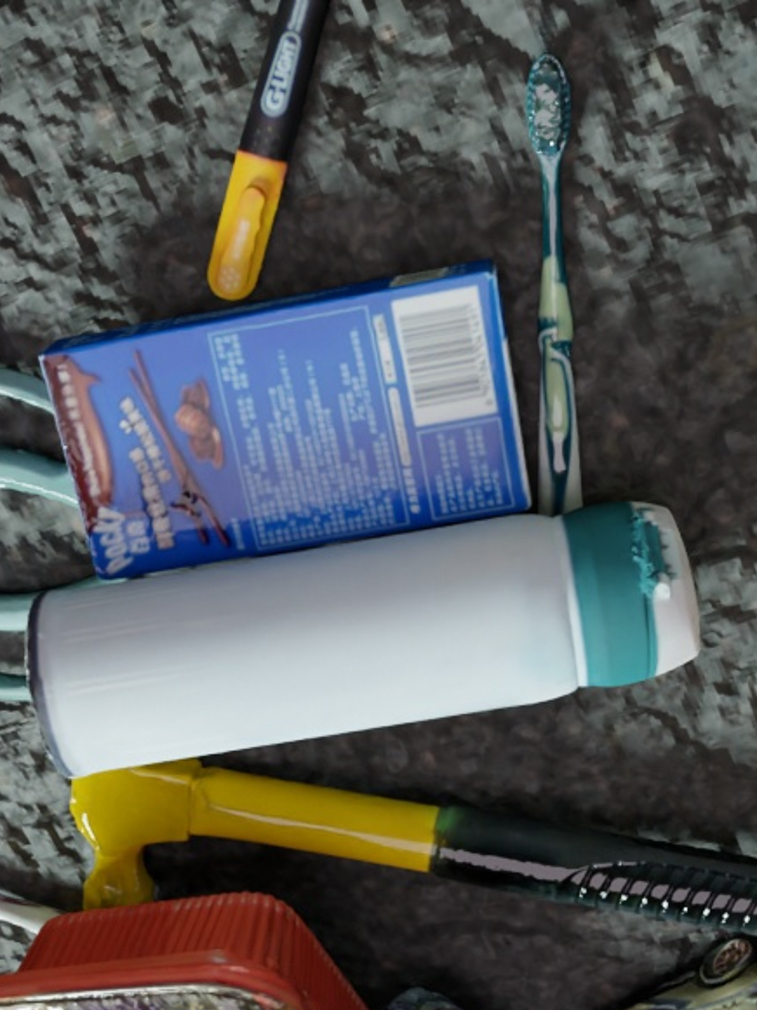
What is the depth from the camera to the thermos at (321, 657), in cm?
55.2
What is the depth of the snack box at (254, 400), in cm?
55.4
